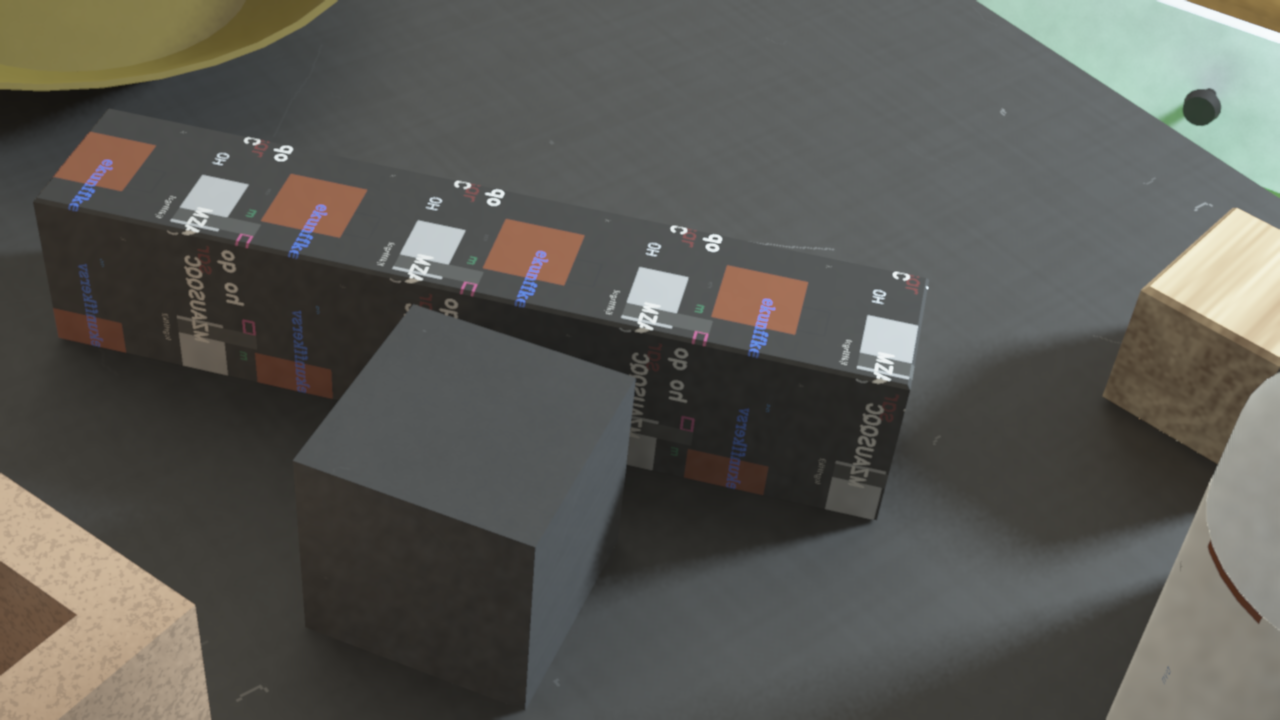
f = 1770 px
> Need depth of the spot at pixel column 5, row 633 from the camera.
31 centimeters, roughly.
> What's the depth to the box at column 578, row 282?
Somewhere near 40 centimeters.
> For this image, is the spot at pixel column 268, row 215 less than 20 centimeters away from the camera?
No.
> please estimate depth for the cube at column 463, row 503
34 centimeters from the camera.
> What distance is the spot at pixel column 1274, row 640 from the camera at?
The camera is 28 centimeters from the spot at pixel column 1274, row 640.
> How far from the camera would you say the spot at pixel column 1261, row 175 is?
It's about 133 centimeters away.
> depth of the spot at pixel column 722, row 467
41 centimeters or so.
